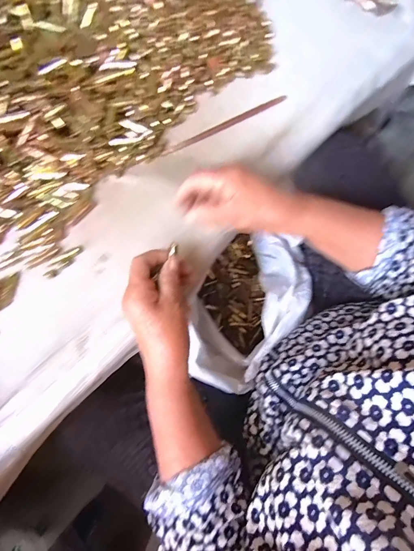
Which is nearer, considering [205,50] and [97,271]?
[97,271]

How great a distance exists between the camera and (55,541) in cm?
62.5

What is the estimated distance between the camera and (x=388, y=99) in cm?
62.9

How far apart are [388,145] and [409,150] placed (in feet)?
0.142

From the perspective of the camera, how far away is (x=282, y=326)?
0.436 meters

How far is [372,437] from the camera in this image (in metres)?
0.221

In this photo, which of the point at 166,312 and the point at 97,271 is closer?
the point at 166,312

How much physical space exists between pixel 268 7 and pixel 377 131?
14.30 inches

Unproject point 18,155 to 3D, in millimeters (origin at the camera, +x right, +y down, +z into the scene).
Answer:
(-234, -149, 391)

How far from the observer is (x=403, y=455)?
0.205 meters

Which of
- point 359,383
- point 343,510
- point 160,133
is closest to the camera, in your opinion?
point 343,510

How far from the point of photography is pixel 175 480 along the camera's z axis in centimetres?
27.6

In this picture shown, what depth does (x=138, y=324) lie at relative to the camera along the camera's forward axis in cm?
29.8

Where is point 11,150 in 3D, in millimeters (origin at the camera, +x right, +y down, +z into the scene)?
(-242, -155, 389)

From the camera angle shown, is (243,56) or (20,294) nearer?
(20,294)

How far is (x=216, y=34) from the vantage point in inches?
16.86

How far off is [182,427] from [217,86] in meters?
0.437

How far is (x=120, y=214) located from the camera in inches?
15.73

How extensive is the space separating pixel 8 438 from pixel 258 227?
350 mm

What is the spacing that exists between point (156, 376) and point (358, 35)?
0.509 metres

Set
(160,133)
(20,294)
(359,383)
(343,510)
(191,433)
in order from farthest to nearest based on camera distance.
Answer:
(160,133), (20,294), (191,433), (359,383), (343,510)

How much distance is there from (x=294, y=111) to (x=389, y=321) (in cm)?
30.8

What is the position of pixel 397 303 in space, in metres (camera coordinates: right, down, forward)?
(0.175, 0.026, 0.288)
